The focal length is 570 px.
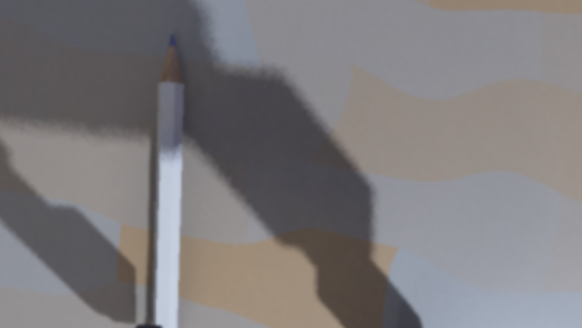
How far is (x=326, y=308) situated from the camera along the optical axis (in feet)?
0.53

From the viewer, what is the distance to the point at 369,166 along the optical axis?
6.40 inches

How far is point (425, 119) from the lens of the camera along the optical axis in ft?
0.53

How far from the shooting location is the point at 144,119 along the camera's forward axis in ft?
0.54

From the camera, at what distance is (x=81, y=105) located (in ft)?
0.54

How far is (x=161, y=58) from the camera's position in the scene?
16.5 cm

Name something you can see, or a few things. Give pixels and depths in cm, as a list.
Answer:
- pencil (167, 202): 15.7 cm

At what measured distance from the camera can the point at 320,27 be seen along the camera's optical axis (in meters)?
0.16

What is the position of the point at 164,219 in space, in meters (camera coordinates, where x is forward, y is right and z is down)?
(0.157, -0.036, 0.016)

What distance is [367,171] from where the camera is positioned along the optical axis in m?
0.16
